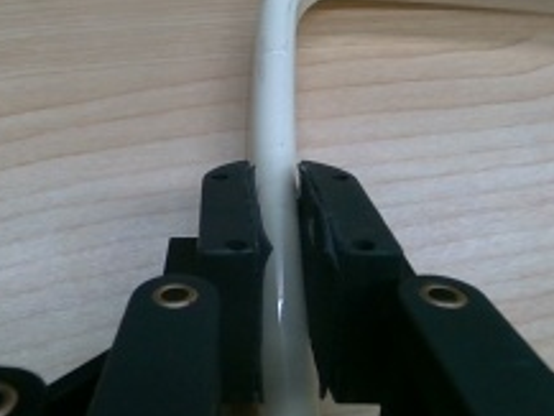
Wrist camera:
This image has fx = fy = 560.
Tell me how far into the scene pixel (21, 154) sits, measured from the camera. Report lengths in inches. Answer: about 4.7 in
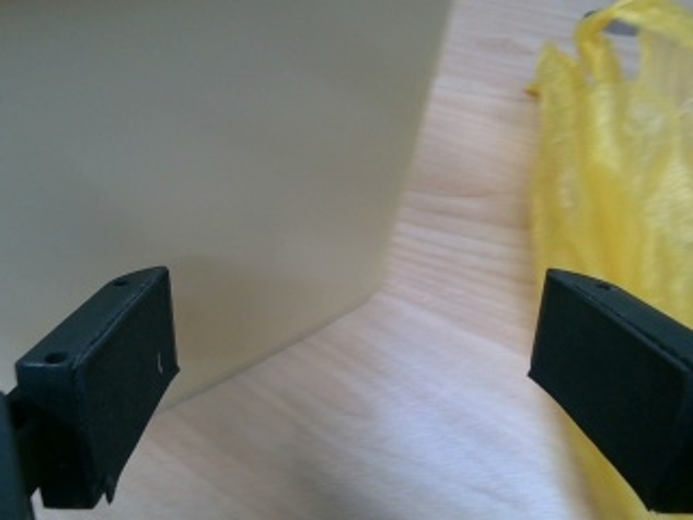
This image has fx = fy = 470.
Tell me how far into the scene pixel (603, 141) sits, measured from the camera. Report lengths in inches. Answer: about 8.1 in
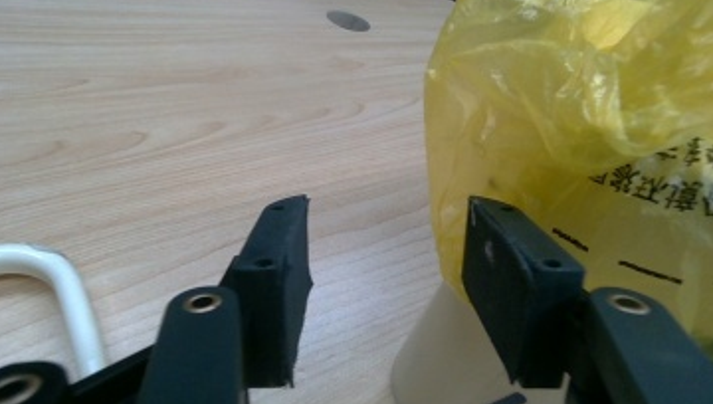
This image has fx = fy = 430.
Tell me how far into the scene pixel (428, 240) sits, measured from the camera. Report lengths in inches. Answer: about 10.2 in
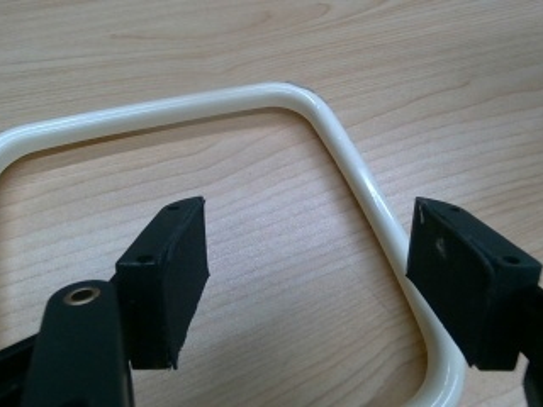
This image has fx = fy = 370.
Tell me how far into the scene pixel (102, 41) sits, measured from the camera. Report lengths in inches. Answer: about 8.3 in
